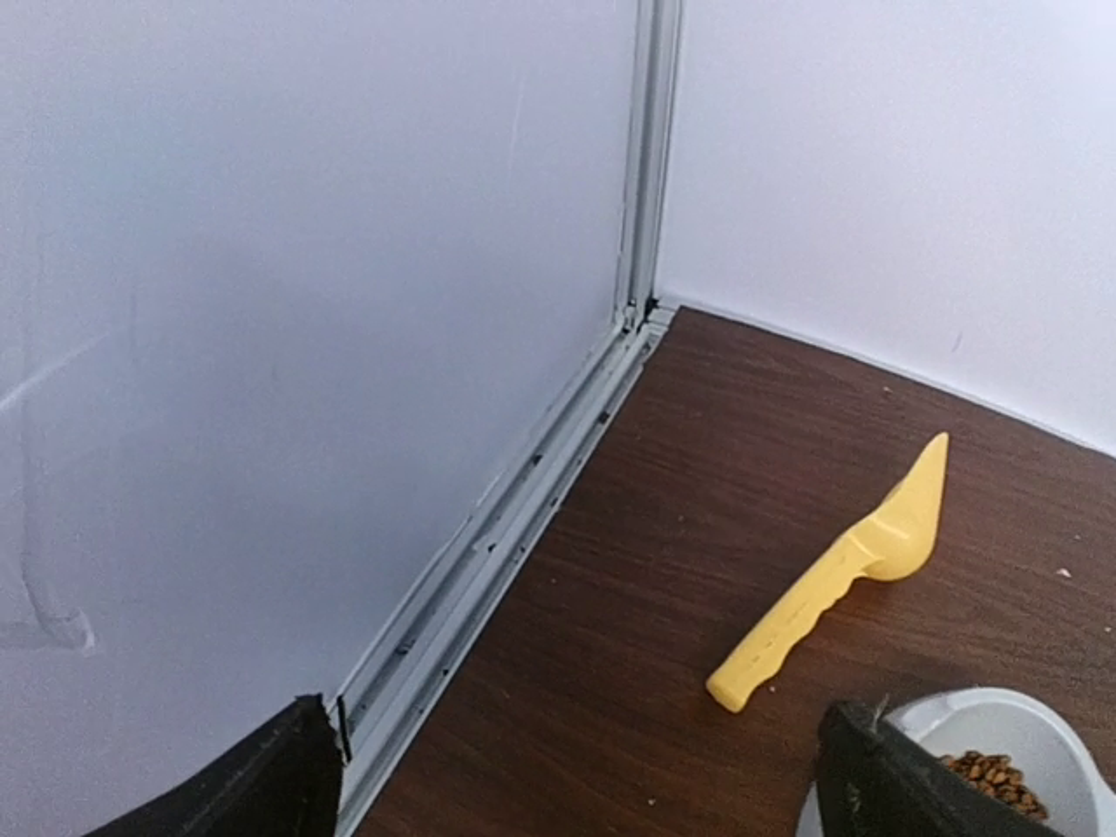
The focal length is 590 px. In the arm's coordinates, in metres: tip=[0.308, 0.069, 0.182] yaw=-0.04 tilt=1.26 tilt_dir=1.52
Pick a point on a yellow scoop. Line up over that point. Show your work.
Yellow scoop: pixel (890, 544)
Going straight down, the gripper lands: below the image
Error right in the image ≈ 0.175 m
Error up in the image ≈ 0.143 m
Image right, in the arm's axes = (cos(yaw), sin(yaw)) = (cos(-0.04), sin(-0.04)) = (0.999, -0.040)
Image up, in the arm's axes = (-sin(yaw), cos(yaw)) = (0.040, 0.999)
Move = error right * image right + error up * image up = 0.175 * (0.999, -0.040) + 0.143 * (0.040, 0.999) = (0.181, 0.136) m
New position = tip + move = (0.308, 0.069) + (0.181, 0.136) = (0.489, 0.205) m
Length of the move = sqrt(0.181^2 + 0.136^2) = 0.226 m
Lined up to begin with (within 0.02 m)? 0.226 >= 0.02, so no
